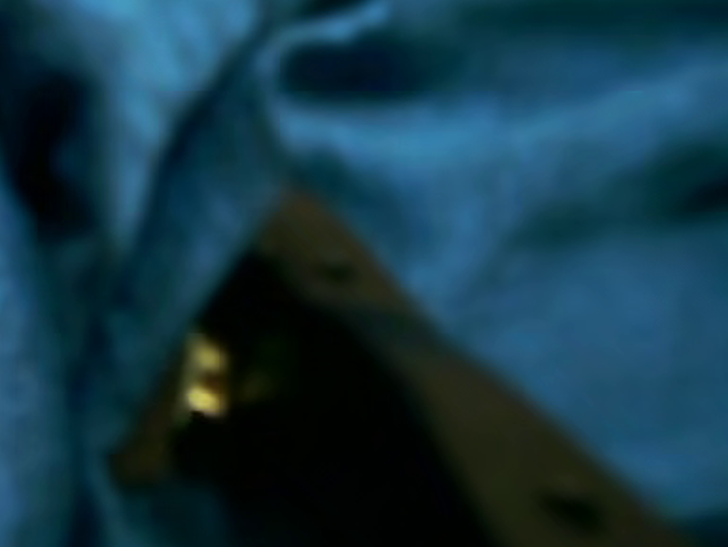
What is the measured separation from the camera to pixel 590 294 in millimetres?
143

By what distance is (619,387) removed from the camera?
144 millimetres

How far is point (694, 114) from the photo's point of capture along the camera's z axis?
5.54 inches

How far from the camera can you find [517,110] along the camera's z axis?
13.5 cm

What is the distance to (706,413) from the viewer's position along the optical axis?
148 millimetres

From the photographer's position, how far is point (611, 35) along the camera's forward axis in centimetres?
13.9

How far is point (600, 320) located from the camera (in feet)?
0.47

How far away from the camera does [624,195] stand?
14.1 cm
